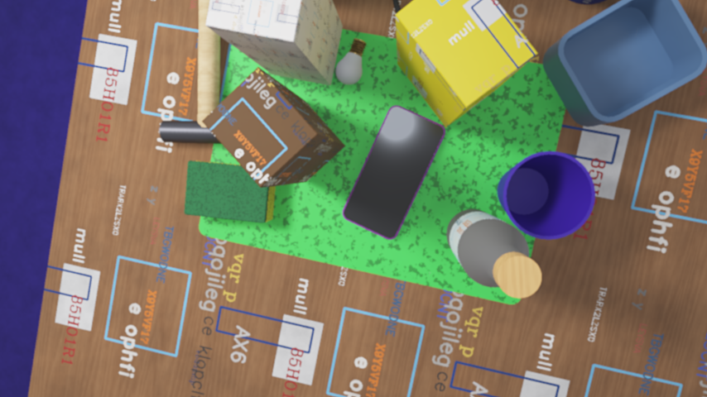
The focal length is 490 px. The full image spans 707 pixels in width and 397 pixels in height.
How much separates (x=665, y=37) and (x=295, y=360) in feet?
1.830

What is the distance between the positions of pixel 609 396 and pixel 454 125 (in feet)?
1.192

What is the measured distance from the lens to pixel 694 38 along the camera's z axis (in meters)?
0.487

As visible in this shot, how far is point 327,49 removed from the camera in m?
0.514

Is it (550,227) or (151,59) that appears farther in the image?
(151,59)

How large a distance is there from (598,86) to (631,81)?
0.115 ft

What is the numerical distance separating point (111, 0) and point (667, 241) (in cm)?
72.0

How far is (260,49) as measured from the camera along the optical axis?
0.439 metres

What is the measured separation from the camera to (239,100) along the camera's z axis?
0.395 m

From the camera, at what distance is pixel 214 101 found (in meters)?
0.574

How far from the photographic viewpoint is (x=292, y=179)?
19.39 inches

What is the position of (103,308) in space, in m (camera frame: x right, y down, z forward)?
(-0.323, 0.142, 0.626)

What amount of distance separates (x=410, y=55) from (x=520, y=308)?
0.322 metres

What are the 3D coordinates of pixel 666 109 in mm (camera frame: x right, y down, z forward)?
(347, -99, 546)

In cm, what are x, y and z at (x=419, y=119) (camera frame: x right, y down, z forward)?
(7.6, -9.1, 56.4)

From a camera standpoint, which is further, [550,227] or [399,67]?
[399,67]

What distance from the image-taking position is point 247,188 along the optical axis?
0.561 meters

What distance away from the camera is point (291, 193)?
0.592 metres

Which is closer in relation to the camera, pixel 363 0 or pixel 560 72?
pixel 560 72

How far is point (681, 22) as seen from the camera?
19.32 inches

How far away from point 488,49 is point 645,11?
0.274 meters
